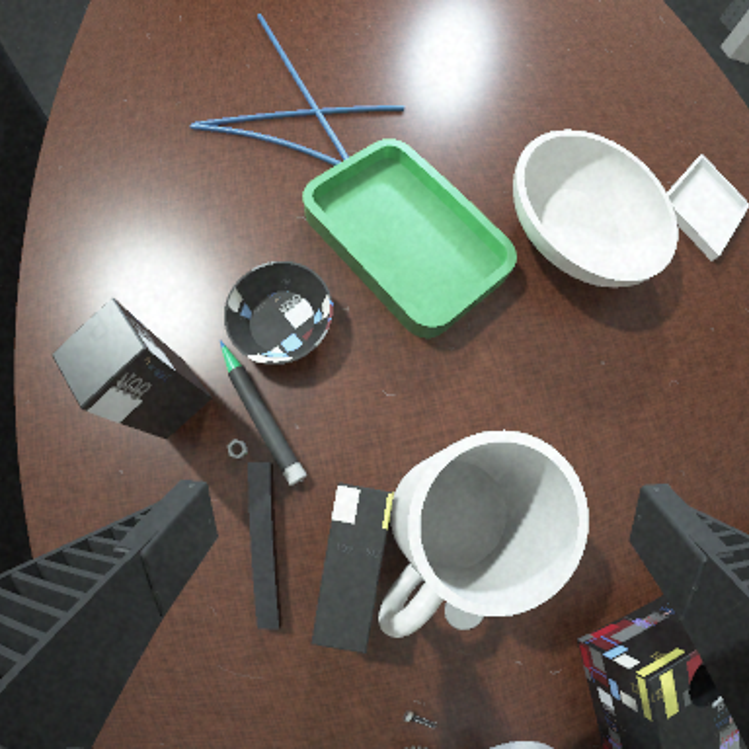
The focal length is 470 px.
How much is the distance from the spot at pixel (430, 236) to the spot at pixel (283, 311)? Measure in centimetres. 10.2
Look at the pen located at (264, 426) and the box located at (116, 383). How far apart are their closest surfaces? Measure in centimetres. 1.5
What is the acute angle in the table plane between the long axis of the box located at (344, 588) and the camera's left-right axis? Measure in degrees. 79
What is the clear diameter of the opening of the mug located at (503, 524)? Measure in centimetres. 6.2
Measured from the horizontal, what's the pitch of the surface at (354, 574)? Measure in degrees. 0
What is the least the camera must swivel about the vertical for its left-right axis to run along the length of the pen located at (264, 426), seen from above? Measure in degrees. 58
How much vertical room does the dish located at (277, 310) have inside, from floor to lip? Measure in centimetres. 1.7
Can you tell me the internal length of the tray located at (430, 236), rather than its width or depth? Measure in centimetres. 11.4
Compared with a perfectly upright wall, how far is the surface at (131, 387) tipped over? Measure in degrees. 0
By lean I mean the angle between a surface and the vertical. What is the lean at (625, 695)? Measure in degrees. 0
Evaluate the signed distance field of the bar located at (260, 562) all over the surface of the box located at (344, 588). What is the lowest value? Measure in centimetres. 2.0
